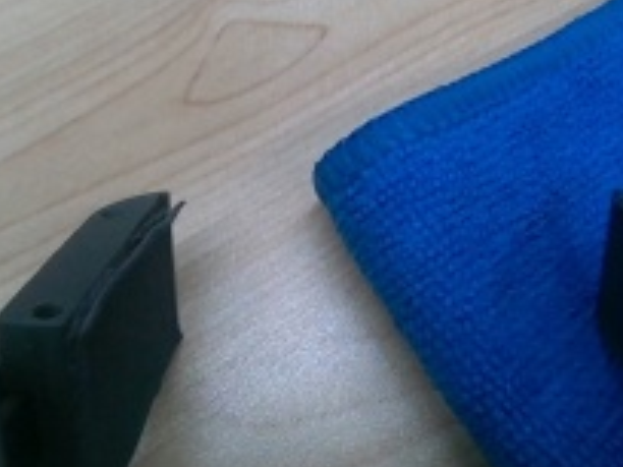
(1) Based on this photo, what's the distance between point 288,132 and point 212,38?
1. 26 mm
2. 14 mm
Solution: 1.
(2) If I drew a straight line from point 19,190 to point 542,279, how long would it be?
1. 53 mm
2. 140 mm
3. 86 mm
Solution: 3.
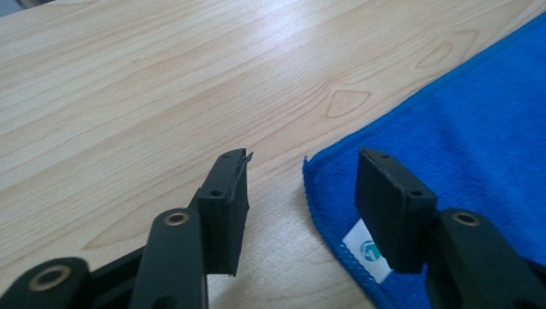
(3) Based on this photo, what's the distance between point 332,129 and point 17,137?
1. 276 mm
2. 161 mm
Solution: 2.
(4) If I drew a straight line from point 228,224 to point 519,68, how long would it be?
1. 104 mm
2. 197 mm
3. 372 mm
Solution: 2.
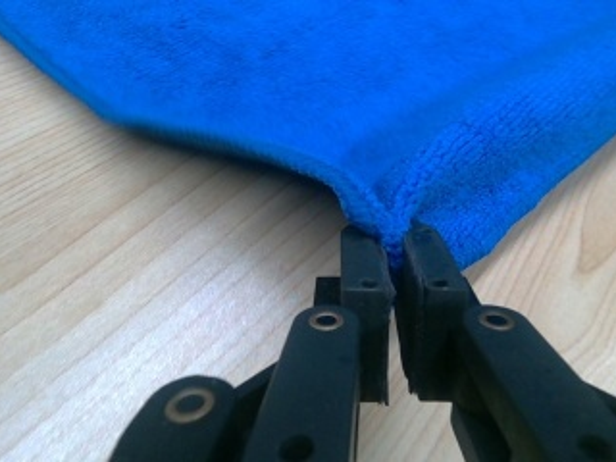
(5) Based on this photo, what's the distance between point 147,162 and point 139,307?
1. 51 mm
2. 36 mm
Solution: 1.
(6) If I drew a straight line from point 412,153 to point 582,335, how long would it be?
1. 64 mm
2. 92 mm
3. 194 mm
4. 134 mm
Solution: 2.
